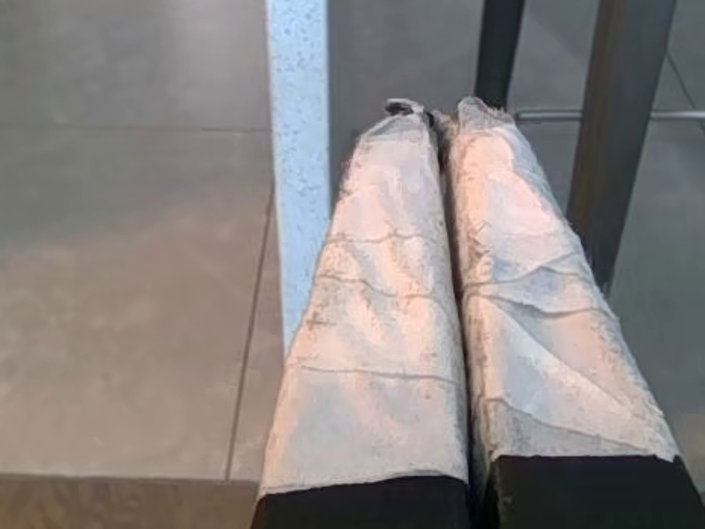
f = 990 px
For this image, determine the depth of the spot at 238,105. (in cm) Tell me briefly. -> 148.9 centimetres.
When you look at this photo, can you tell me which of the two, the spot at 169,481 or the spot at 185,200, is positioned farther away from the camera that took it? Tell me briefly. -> The spot at 185,200, it's more distant.
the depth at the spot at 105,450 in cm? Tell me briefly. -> The camera is 98.3 centimetres from the spot at 105,450.
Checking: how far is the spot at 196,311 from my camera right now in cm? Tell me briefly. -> About 113.5 centimetres.
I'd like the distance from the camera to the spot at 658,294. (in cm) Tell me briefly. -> It's about 117.0 centimetres away.
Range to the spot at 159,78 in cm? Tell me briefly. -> Estimated at 154.7 centimetres.
